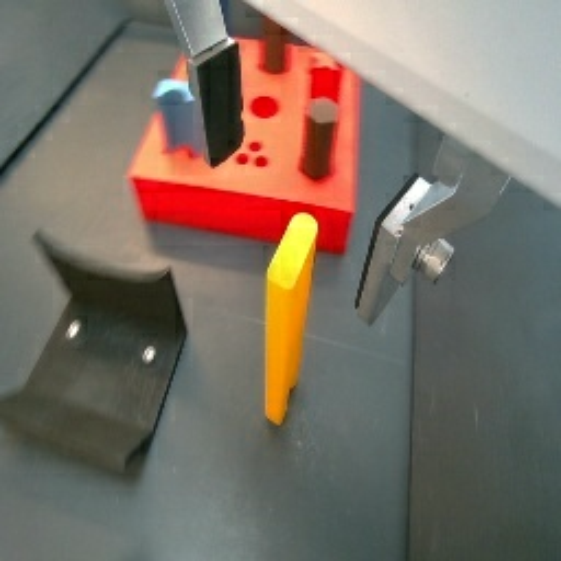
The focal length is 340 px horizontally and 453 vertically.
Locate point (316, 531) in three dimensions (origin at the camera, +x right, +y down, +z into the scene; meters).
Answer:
(0.032, 0.140, 0.252)

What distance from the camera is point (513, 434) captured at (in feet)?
0.730

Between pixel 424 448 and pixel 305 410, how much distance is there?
0.095 metres

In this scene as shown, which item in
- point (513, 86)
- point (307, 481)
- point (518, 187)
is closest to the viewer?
point (513, 86)

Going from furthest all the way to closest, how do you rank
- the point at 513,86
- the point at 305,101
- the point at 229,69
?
the point at 305,101 → the point at 229,69 → the point at 513,86

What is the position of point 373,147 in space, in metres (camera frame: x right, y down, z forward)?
(0.131, -0.131, 0.450)

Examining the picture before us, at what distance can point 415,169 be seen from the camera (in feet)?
1.420

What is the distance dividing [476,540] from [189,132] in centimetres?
34.5

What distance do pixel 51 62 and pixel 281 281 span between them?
50.8 cm

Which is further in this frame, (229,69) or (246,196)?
(246,196)

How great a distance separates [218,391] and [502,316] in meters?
0.234

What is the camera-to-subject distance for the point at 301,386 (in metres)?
0.302

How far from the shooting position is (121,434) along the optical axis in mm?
262

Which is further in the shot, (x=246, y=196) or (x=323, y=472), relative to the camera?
(x=246, y=196)

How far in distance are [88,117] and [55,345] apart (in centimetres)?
27.6

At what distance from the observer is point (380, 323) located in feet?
1.088

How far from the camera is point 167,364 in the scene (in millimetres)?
302

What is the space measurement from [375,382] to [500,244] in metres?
0.138

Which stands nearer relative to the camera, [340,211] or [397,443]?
[397,443]

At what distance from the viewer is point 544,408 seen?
0.216 metres

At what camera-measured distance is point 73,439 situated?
0.801ft

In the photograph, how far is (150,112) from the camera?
1.560 ft

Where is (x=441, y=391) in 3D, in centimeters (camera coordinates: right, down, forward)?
(13.5, 6.7, 27.4)
